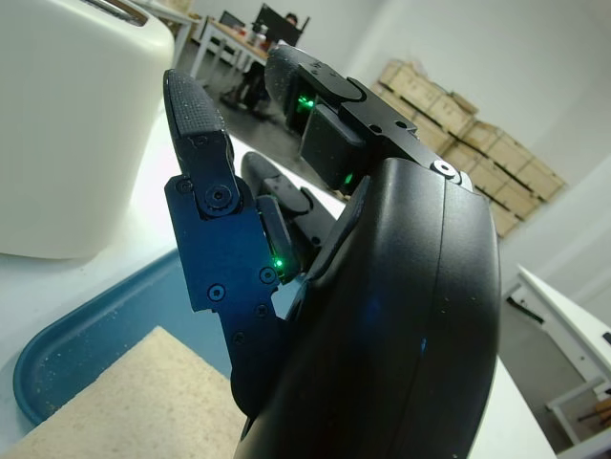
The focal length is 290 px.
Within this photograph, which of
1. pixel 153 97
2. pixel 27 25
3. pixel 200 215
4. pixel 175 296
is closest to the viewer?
pixel 200 215

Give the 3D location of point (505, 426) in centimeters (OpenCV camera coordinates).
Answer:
(26.3, 25.2, 34.9)

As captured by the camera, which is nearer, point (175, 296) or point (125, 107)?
point (125, 107)

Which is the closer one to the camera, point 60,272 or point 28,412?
point 28,412

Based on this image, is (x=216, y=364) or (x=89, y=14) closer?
(x=89, y=14)

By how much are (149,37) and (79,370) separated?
7.61 inches

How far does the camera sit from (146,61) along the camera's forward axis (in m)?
0.150

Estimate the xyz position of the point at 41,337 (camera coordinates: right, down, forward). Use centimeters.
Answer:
(-15.0, 6.7, 16.7)

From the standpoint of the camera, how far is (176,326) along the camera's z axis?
8.70 inches

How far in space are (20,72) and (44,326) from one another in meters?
0.147

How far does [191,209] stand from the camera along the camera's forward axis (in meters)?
0.073

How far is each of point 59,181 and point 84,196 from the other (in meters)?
0.016

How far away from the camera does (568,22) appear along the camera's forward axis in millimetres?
2482

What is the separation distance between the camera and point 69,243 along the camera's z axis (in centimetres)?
20.3

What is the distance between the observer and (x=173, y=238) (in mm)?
290

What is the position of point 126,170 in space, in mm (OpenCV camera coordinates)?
(-113, -36, 192)

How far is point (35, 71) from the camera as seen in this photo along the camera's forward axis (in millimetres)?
133

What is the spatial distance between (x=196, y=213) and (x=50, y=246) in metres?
0.193

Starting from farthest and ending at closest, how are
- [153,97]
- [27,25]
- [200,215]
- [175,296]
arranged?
1. [175,296]
2. [153,97]
3. [27,25]
4. [200,215]

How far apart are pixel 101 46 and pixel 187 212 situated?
123mm

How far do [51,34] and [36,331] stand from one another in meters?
0.167

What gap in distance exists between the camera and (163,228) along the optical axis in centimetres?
29.5

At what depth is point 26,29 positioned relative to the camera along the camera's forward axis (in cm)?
12.1
